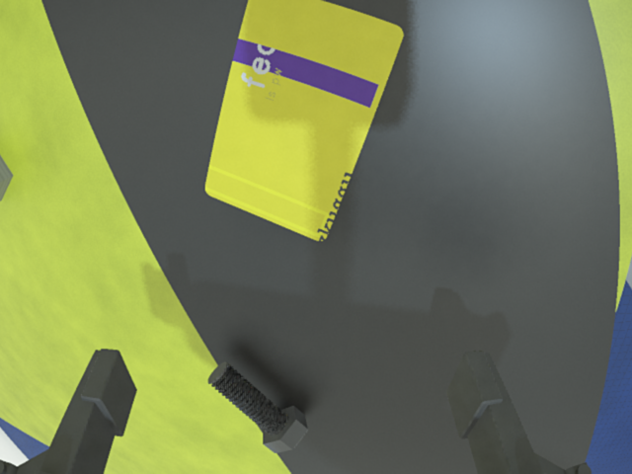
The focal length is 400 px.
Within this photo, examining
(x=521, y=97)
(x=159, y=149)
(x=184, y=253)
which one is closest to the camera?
(x=521, y=97)

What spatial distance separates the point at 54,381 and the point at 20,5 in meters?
0.32

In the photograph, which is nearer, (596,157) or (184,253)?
(596,157)

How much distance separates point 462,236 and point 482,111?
4.7 cm

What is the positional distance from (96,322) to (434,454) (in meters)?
0.23

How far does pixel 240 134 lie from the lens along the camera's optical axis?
14.4cm

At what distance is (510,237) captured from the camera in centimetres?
13.7

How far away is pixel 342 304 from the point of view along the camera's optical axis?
0.17 m

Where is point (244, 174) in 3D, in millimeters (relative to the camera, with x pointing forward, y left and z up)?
(151, 28, 24)

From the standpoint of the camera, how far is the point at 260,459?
0.26 m

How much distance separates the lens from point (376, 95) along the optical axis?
0.12 m

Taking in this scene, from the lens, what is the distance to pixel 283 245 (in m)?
0.16

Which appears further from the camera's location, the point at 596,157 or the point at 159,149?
the point at 159,149

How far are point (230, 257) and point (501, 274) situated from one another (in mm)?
115

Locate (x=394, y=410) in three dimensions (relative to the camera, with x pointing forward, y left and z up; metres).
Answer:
(0.195, -0.043, -0.092)

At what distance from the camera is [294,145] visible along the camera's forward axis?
0.14m

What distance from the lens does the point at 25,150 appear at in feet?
0.58
